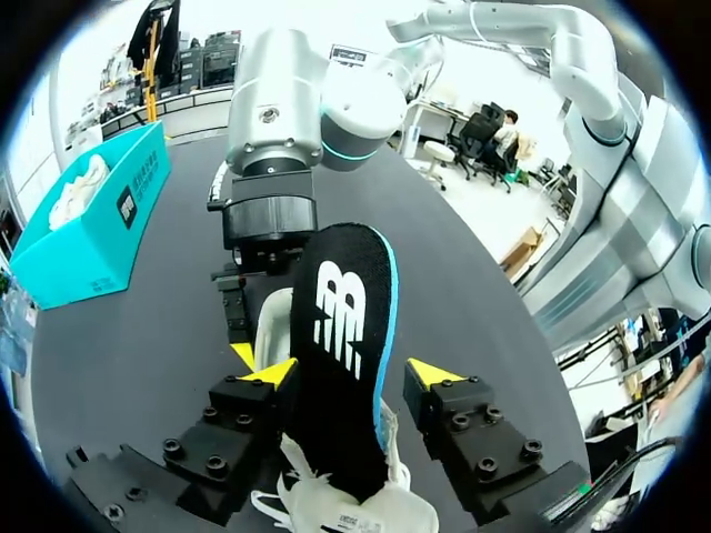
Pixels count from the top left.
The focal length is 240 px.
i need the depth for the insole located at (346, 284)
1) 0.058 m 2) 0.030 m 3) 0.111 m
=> 3
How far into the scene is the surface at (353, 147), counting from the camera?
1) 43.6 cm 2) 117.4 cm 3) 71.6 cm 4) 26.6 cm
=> 4
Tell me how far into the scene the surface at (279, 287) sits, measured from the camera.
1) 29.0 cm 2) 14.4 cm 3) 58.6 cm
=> 1
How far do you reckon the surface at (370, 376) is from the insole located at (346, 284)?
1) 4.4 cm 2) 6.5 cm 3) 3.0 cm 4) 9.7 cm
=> 1
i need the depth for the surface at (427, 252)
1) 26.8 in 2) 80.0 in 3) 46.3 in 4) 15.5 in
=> 4
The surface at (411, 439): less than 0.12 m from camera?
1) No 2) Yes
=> 1
